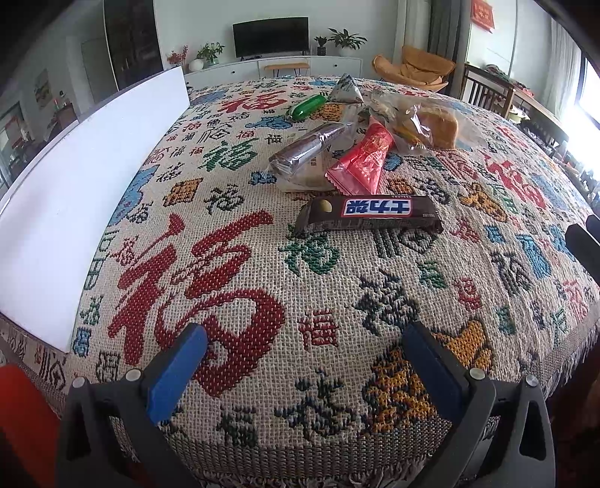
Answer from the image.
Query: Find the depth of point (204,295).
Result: 4.9 inches
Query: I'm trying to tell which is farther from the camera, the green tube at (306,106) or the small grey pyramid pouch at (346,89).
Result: the small grey pyramid pouch
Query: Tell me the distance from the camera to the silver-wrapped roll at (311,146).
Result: 6.5 inches
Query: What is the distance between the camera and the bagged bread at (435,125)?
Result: 8.2 inches
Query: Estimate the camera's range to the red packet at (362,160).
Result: 6.4 inches
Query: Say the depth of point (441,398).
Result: 2.5 inches
